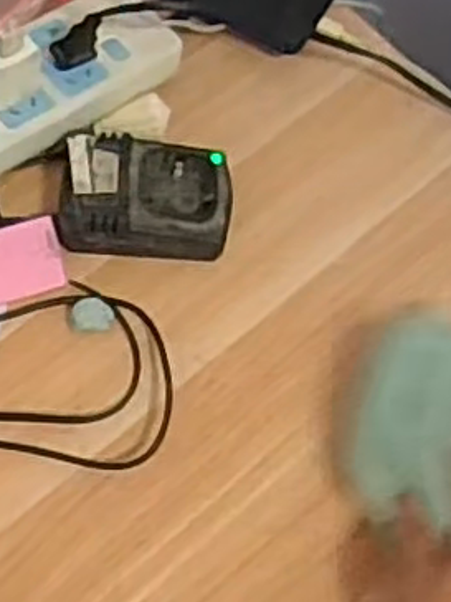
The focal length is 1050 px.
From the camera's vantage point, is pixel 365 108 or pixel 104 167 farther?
pixel 365 108

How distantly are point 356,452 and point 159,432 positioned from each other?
0.110 m

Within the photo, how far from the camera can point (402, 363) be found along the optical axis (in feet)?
1.946

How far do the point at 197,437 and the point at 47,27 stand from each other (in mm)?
277

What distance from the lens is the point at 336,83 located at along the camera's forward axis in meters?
0.708

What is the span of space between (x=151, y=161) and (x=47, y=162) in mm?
70

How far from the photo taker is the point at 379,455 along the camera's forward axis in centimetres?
59.0

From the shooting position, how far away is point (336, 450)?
1.995ft

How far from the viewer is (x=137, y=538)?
1.894 ft

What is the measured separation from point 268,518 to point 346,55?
31.8cm

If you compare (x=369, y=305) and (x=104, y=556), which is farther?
(x=369, y=305)

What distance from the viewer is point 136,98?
662 mm

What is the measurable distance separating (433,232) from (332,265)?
0.071 metres

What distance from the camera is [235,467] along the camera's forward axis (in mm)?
599

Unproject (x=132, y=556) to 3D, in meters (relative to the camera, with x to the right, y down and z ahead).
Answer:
(-0.050, 0.138, 0.574)

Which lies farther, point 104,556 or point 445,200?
point 445,200

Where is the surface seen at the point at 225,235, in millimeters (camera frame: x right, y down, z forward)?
(0, -40, 646)

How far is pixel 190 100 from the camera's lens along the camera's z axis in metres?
0.700

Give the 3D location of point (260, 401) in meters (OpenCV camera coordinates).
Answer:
(0.020, 0.057, 0.616)

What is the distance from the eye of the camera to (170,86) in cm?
70.3

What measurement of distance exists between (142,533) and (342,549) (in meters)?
0.109
